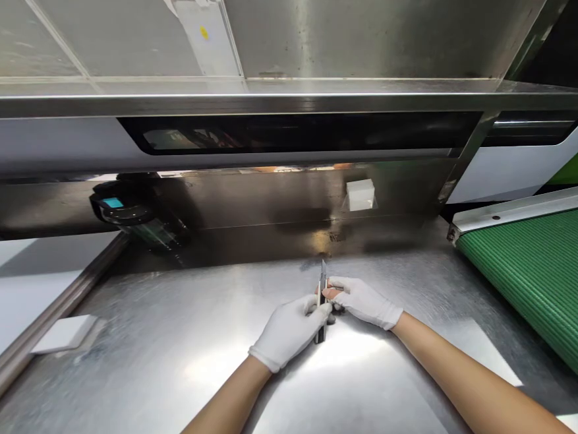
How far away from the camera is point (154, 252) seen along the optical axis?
624 millimetres

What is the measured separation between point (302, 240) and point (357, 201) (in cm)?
43.7

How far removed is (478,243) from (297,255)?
0.618 metres

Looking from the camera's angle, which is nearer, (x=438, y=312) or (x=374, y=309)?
(x=374, y=309)

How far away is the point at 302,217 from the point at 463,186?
0.588 meters

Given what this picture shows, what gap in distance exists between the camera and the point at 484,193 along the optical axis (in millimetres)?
522

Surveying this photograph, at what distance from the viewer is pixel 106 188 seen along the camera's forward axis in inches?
18.34

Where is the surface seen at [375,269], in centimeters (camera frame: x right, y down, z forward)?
(19.0, 15.5, 44.4)

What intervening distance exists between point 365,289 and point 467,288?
0.237 m

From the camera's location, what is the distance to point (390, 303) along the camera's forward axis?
0.314 meters

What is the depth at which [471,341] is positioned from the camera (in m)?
0.289

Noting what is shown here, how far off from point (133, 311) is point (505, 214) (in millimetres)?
788

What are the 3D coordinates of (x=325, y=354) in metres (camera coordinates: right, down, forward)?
(0.057, 0.285, 0.323)

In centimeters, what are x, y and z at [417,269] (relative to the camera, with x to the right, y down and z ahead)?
(28.5, 15.4, 42.7)

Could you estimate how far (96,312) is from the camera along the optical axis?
482mm

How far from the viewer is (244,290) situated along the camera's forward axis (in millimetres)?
462

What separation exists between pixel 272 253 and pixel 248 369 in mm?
578

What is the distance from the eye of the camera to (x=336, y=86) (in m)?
0.356

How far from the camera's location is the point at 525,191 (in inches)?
21.02
